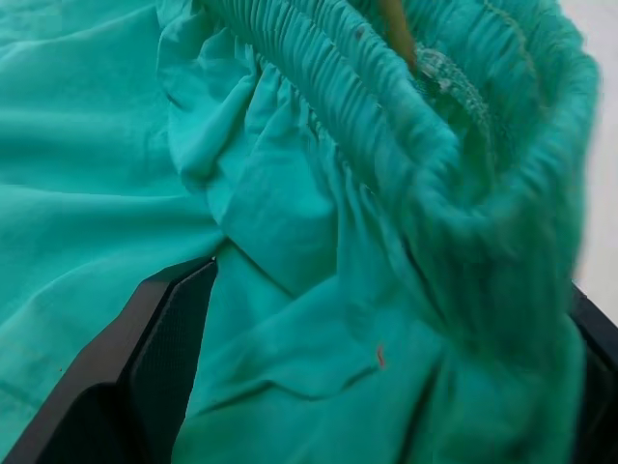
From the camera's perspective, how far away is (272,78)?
4.63 inches

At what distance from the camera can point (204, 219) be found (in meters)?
0.12

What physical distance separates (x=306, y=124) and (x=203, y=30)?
2.58 inches

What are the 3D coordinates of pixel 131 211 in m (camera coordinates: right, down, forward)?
(-0.053, -0.006, 0.118)

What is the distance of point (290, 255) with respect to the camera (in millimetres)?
106

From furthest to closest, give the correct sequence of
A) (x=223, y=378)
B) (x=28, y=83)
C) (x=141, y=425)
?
1. (x=28, y=83)
2. (x=223, y=378)
3. (x=141, y=425)

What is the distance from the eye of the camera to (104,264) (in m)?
0.11

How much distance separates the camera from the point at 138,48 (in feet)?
0.48

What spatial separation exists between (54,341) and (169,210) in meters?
0.05

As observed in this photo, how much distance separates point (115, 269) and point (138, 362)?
55mm

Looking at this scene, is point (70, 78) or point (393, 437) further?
point (70, 78)

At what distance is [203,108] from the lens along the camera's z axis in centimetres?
13.0

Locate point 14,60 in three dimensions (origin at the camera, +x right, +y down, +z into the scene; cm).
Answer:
(-10.9, -6.5, 14.2)

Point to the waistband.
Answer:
(463, 184)

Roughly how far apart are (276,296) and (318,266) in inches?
0.58

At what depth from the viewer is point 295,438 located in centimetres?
9.2

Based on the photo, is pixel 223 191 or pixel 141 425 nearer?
pixel 141 425

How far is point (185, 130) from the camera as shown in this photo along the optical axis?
127 millimetres
